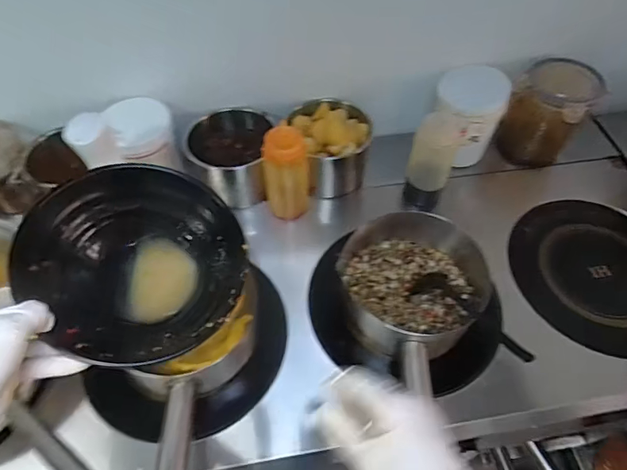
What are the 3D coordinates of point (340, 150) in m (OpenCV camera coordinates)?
(0.045, -0.138, 0.724)

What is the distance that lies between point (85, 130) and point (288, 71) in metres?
0.474

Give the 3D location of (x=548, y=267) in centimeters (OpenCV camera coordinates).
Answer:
(37.9, 5.2, 71.4)

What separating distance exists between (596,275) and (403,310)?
12.75 inches

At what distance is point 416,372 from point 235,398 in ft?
0.863

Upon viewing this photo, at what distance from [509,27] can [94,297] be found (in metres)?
1.602

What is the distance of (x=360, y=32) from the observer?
0.938 metres

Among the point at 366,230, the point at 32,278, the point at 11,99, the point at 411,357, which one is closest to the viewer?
the point at 32,278

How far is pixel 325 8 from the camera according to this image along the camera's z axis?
0.910 m

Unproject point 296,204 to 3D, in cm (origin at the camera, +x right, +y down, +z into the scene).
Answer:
(-2.9, -5.2, 75.1)

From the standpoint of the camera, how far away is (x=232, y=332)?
0.592 metres

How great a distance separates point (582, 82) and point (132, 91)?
3.520 ft

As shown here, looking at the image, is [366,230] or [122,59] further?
[122,59]

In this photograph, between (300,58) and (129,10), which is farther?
(129,10)

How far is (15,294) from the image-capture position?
0.361m

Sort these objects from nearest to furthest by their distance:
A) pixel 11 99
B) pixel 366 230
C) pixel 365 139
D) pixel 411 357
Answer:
pixel 411 357 → pixel 366 230 → pixel 365 139 → pixel 11 99

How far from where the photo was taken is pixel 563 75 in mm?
772

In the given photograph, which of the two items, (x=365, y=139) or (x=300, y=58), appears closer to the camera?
(x=365, y=139)

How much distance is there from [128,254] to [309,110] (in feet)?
1.458

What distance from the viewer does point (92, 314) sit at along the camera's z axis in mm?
411

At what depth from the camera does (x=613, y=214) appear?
2.487 feet

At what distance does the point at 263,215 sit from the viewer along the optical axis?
2.736 ft

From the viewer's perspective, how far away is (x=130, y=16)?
114.0 cm
